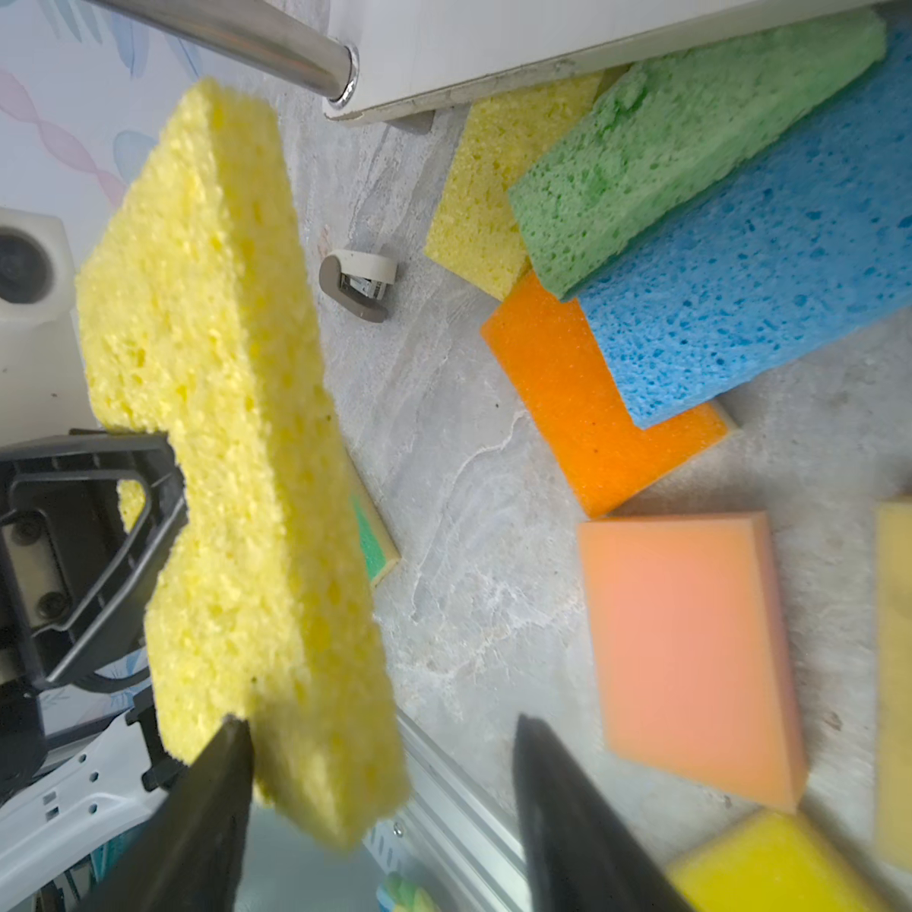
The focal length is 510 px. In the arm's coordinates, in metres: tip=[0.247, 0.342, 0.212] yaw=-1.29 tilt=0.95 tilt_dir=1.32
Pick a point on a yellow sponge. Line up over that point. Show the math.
Yellow sponge: at (195, 305)
Going straight down, the gripper lands at: (376, 748)
Error right in the picture ≈ -0.024 m
Error up in the picture ≈ 0.076 m
Picture right, in the arm's axes = (cos(yaw), sin(yaw)) = (cos(-1.29), sin(-1.29)) = (0.277, -0.961)
Picture up, in the arm's axes = (-sin(yaw), cos(yaw)) = (0.961, 0.277)
Move = error right * picture right + error up * picture up = -0.024 * (0.277, -0.961) + 0.076 * (0.961, 0.277) = (0.066, 0.044) m
New position = tip + move = (0.247, 0.342) + (0.066, 0.044) = (0.313, 0.386) m
Distance to move = sqrt(0.066^2 + 0.044^2) = 0.079 m
Already lined up (within 0.02 m)? 0.079 >= 0.02, so no
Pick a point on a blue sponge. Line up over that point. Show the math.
Blue sponge: at (889, 201)
Going straight down, the gripper lands at: (376, 748)
Error right in the picture ≈ 0.049 m
Error up in the picture ≈ 0.123 m
Picture right, in the arm's axes = (cos(yaw), sin(yaw)) = (cos(-1.29), sin(-1.29)) = (0.277, -0.961)
Picture up, in the arm's axes = (-sin(yaw), cos(yaw)) = (0.961, 0.277)
Move = error right * picture right + error up * picture up = 0.049 * (0.277, -0.961) + 0.123 * (0.961, 0.277) = (0.132, -0.013) m
New position = tip + move = (0.247, 0.342) + (0.132, -0.013) = (0.379, 0.329) m
Distance to move = sqrt(0.132^2 + (-0.013)^2) = 0.133 m
Already lined up (within 0.02 m)? 0.133 >= 0.02, so no
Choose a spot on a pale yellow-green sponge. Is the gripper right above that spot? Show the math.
Pale yellow-green sponge: at (773, 866)
Going straight down, the gripper lands at: (376, 748)
Error right in the picture ≈ 0.022 m
Error up in the picture ≈ -0.104 m
Picture right, in the arm's axes = (cos(yaw), sin(yaw)) = (cos(-1.29), sin(-1.29)) = (0.277, -0.961)
Picture up, in the arm's axes = (-sin(yaw), cos(yaw)) = (0.961, 0.277)
Move = error right * picture right + error up * picture up = 0.022 * (0.277, -0.961) + (-0.104) * (0.961, 0.277) = (-0.094, -0.050) m
New position = tip + move = (0.247, 0.342) + (-0.094, -0.050) = (0.153, 0.292) m
Distance to move = sqrt((-0.094)^2 + (-0.050)^2) = 0.106 m
Lined up (within 0.02 m)? 0.106 >= 0.02, so no
